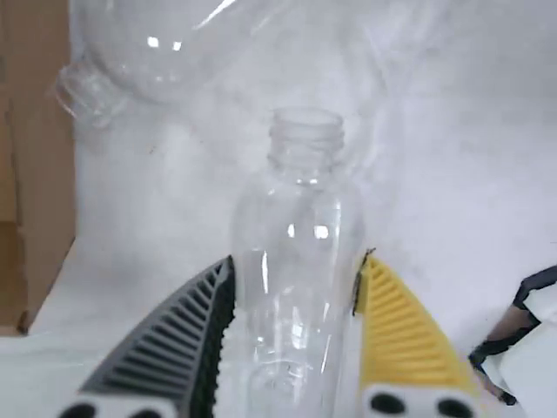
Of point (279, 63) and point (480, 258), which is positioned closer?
point (279, 63)

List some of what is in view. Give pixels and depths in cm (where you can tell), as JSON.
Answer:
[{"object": "box", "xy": [30, 174]}, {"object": "table", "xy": [452, 174], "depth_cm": 17.7}, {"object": "held bottle", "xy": [300, 210]}]

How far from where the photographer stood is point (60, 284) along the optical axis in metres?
0.179

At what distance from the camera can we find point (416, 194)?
0.180 m

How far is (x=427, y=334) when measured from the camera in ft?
0.313

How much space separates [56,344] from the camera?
19.5cm

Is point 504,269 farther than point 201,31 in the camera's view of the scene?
Yes

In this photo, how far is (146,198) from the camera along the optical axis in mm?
164

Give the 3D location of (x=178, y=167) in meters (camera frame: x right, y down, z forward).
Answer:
(-0.042, -0.017, 0.161)

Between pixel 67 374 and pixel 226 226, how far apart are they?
0.120 meters

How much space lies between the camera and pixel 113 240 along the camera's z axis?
0.171 m

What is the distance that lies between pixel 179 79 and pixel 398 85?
0.085 metres

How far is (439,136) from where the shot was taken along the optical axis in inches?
6.59

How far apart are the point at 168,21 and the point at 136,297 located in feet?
0.393

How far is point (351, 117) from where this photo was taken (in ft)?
0.525

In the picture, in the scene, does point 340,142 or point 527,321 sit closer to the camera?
point 340,142

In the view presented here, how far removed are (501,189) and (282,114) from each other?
0.111 metres

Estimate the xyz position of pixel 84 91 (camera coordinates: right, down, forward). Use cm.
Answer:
(-7.1, -4.3, 14.3)
